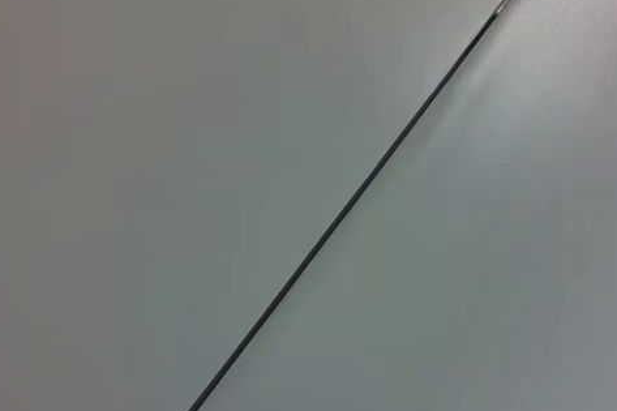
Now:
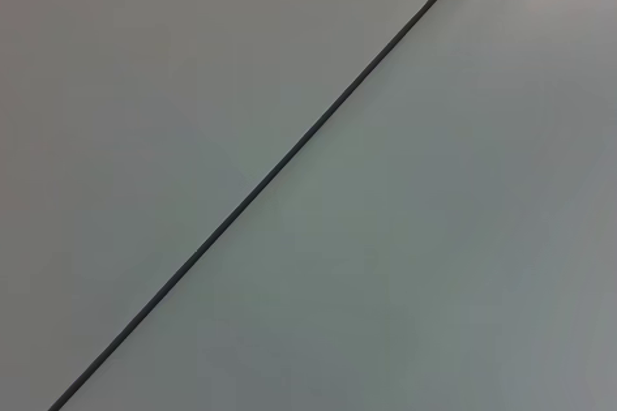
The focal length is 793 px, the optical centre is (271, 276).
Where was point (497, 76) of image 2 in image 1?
[455, 220]
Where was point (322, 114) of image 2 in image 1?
[290, 274]
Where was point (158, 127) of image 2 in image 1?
[130, 305]
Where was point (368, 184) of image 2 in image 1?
[343, 337]
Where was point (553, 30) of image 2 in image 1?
[503, 172]
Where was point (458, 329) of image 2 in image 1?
out of view
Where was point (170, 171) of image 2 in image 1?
[145, 347]
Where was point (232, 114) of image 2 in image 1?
[202, 284]
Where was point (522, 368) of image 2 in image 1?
out of view
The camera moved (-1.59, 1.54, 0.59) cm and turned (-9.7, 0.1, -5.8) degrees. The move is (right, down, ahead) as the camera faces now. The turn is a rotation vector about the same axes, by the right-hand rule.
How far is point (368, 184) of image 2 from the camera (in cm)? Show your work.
Match in image 1: (343, 337)
Lens distortion: small
Corrected for the turn = (343, 337) rotated by (9.7, -0.1, 5.8) degrees = (342, 210)
Shift in x = 342 - 368 = -26 px
Pixels from centre = 342 - 271 = 71 px
Depth = (focal length · move right - pixels from centre · move ahead) / shift = (793 · (-1.59) - 71 · 0.59) / (-26) = (-1260.87 - 41.89) / (-26) = -1302.76 / (-26) = 50.1 cm
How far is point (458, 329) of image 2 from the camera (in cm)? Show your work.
Match in image 1: out of view, so can't triangulate
Estimated depth ≈ 50.2 cm
